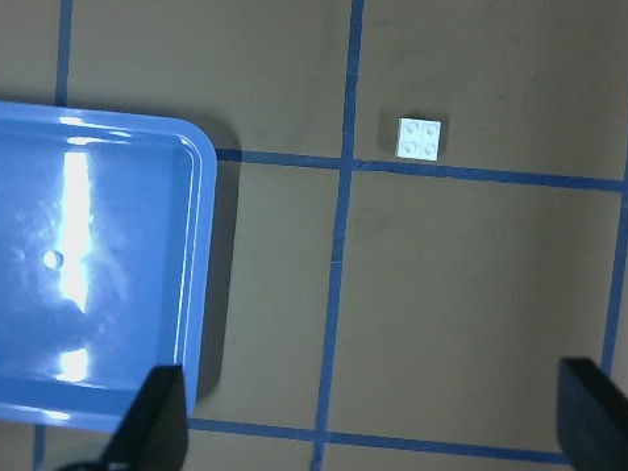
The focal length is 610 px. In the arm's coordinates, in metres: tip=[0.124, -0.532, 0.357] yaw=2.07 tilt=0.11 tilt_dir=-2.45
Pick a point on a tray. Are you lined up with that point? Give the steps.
Tray: at (54, 224)
Spot straight below the gripper: (348, 223)
Error right in the picture ≈ -0.250 m
Error up in the picture ≈ 0.004 m
Picture right, in the arm's axes = (cos(yaw), sin(yaw)) = (cos(2.07), sin(2.07)) = (-0.479, 0.878)
Picture up, in the arm's axes = (-sin(yaw), cos(yaw)) = (-0.878, -0.479)
Move = error right × picture right + error up × picture up = -0.250 × (-0.479, 0.878) + 0.004 × (-0.878, -0.479) = (0.116, -0.221) m
New position = tip + move = (0.124, -0.532) + (0.116, -0.221) = (0.240, -0.753) m
Length of the move = √(0.116² + (-0.221)²) = 0.250 m
Lined up (within 0.02 m)? 0.250 ≥ 0.02, so no
